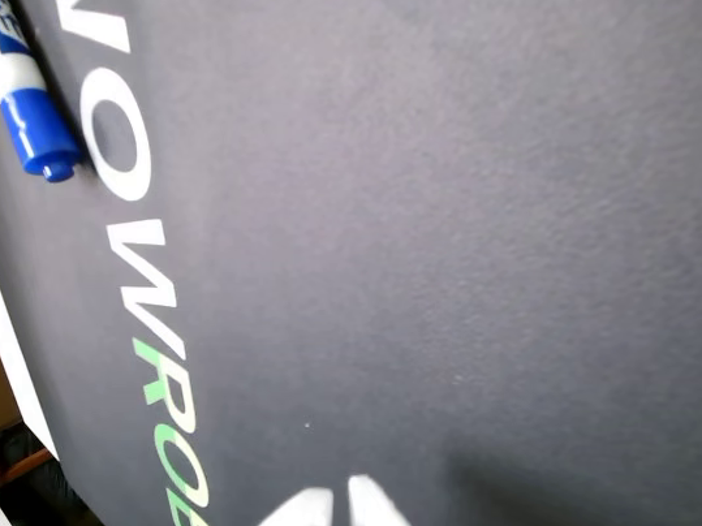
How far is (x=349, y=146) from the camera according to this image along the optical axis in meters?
0.085

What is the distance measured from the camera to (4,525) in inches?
50.10

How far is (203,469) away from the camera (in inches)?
6.71

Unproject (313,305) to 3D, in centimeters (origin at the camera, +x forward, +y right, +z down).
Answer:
(10.4, -0.9, 1.0)

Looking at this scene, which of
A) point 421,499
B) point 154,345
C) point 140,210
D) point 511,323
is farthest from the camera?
point 154,345

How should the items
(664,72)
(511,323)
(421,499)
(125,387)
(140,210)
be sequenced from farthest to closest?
(125,387), (140,210), (421,499), (511,323), (664,72)

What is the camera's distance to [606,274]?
0.066 metres

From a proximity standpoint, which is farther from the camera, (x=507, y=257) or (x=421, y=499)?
(x=421, y=499)

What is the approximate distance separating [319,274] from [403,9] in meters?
0.052

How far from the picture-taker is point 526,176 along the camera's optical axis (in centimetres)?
6.8

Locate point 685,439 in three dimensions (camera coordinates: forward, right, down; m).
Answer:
(0.066, 0.047, 0.025)

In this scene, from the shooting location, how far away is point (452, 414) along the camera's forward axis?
0.089 m

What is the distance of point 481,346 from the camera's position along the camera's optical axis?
0.081m

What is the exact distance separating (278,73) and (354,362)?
6.3 cm

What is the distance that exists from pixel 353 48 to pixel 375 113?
0.44 inches

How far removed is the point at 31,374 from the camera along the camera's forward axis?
29.7 cm

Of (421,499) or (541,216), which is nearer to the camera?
(541,216)

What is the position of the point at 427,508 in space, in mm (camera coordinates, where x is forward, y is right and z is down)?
(102, 17, 56)

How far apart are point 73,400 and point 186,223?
19.9 cm

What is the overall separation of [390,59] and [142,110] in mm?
77

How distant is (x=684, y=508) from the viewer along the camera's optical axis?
68 millimetres

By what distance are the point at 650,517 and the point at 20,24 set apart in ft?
0.702

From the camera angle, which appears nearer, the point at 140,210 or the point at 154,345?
the point at 140,210
